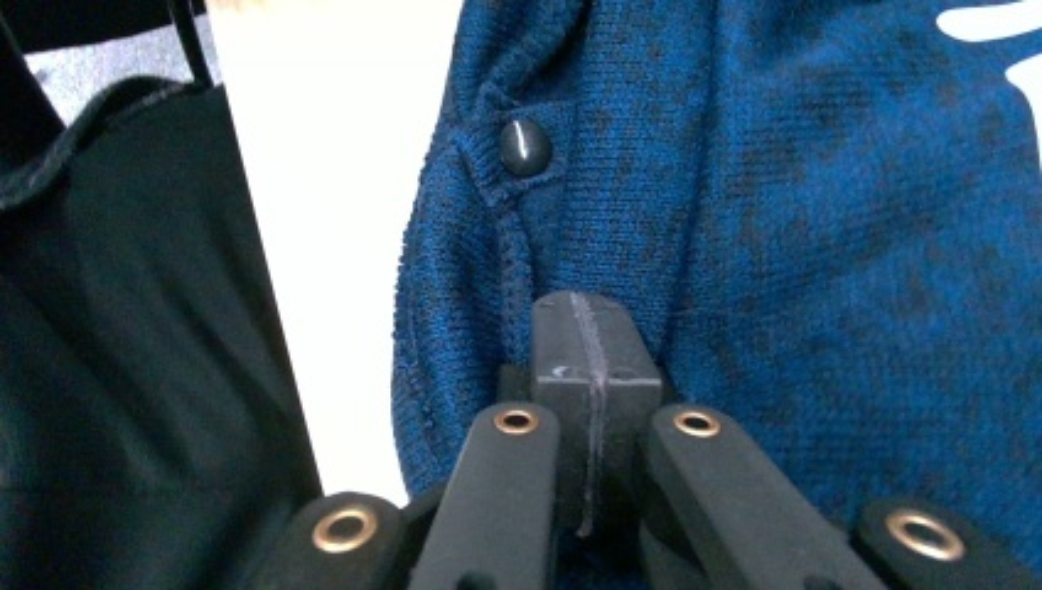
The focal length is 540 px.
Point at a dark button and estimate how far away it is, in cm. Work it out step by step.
Location: (527, 148)
Edges: (500, 148), (551, 148)
Size in pixels = 551 − 500 = 51 px
Real size ≈ 1.3 cm
Depth = focal length × real size ÷ size in pixels = 540 × 1.3 ÷ 51 = 13.8 cm
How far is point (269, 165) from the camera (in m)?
0.17
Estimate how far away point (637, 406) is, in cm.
7.5
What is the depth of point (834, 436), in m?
0.09
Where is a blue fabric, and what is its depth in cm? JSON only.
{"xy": [787, 190], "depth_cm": 11.3}
